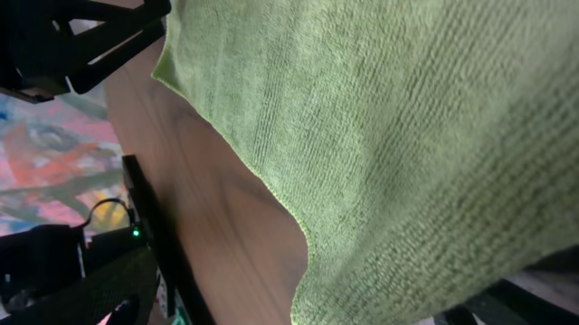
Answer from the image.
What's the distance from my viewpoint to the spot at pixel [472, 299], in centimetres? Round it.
Depth: 7 centimetres.

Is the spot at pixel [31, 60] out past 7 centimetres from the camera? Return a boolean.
True

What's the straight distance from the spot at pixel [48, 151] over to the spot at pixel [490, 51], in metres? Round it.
About 1.30 metres, straight-line.

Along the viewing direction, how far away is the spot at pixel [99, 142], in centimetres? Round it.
110 centimetres.

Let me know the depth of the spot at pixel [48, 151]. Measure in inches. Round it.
Estimated at 40 inches.

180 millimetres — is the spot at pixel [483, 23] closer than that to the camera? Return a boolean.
True

